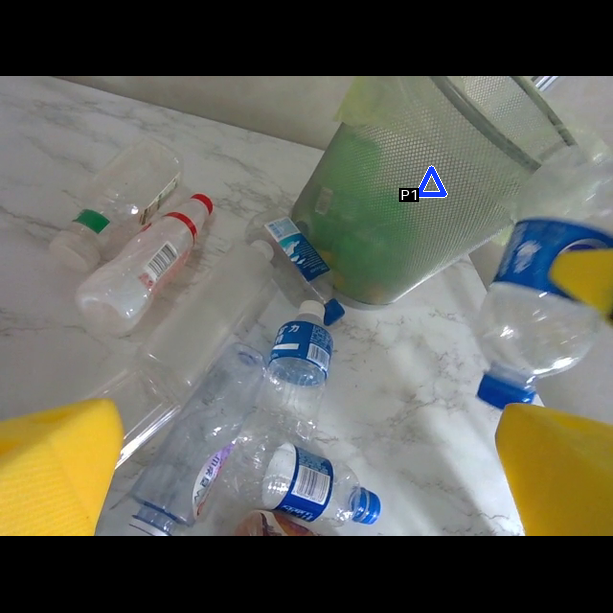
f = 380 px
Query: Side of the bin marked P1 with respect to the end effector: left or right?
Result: right
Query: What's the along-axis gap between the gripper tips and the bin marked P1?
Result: 0.294 m
